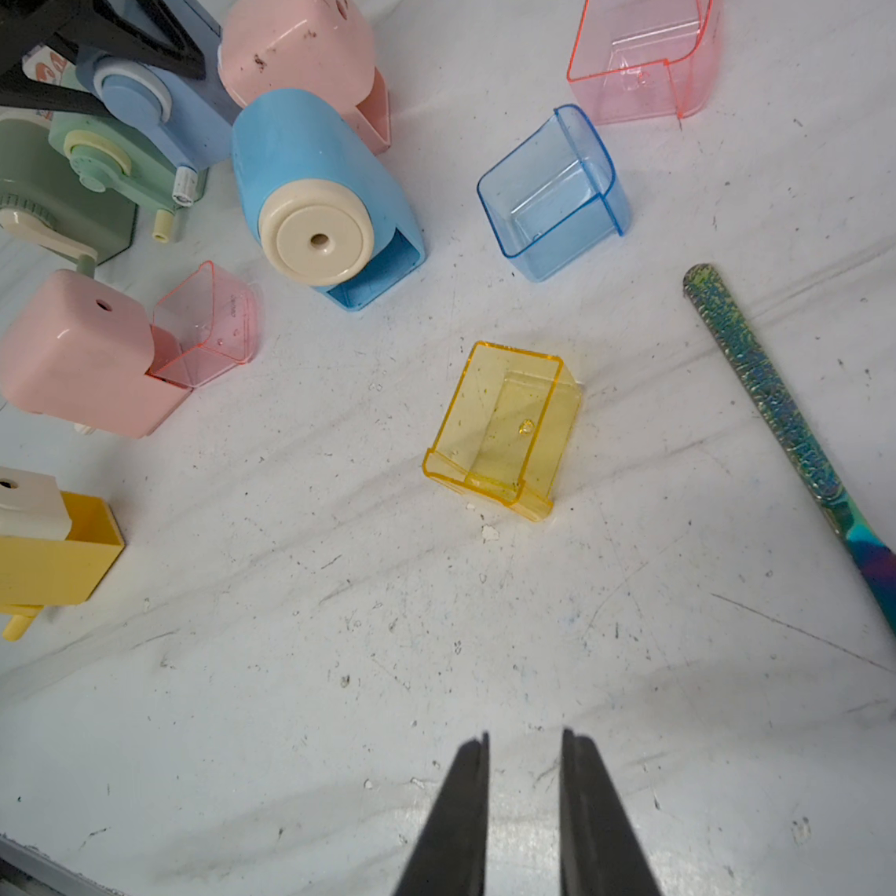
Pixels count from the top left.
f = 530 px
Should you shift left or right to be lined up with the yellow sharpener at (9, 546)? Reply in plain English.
Left!
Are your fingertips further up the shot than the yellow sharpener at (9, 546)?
No.
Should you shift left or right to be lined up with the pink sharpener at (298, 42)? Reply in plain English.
Left!
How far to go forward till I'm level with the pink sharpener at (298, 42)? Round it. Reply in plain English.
Something like 10 inches.
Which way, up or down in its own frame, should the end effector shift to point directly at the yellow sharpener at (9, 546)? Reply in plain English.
It's down.
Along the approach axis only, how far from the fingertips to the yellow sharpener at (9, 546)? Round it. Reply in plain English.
About 7 inches.
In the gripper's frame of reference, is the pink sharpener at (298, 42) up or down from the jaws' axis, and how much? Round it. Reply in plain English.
You need 6 inches up.
